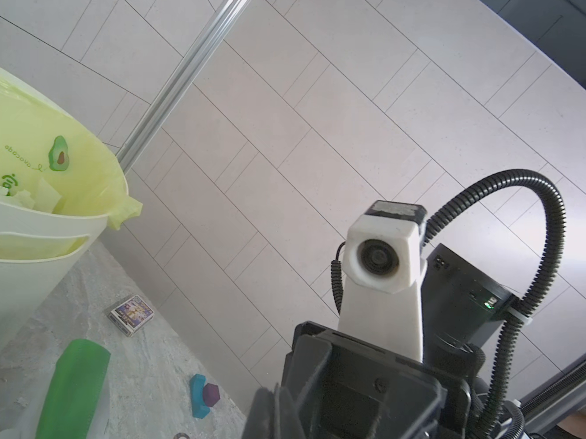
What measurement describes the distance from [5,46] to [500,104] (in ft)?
2.779

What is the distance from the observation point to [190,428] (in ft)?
1.721

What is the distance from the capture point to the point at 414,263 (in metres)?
0.164

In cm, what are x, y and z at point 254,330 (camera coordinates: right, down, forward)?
(-9.8, 25.5, 71.0)

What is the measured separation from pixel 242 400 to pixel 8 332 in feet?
1.808

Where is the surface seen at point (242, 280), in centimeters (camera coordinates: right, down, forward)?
(-12.7, 14.2, 71.3)

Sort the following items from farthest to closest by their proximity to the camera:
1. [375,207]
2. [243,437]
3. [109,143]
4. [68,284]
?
[109,143] → [68,284] → [375,207] → [243,437]

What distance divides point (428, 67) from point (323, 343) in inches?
25.17

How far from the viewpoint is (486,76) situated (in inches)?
24.28

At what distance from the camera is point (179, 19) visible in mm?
608

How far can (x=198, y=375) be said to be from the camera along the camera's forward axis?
59.9 cm

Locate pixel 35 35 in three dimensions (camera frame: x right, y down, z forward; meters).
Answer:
(-0.391, -0.263, 0.429)

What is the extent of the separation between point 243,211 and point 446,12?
572 mm

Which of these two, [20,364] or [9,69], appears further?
[9,69]

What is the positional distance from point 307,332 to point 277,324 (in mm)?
538

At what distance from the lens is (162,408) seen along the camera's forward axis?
0.510 m

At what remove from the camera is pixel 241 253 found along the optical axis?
0.712m

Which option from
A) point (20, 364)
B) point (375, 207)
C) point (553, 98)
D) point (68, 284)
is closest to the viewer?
point (375, 207)

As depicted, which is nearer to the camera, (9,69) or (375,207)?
(375,207)

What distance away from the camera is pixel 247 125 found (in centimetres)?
70.1

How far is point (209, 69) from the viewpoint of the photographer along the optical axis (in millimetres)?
712

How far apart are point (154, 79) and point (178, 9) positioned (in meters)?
0.147

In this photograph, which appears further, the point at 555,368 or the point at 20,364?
the point at 555,368
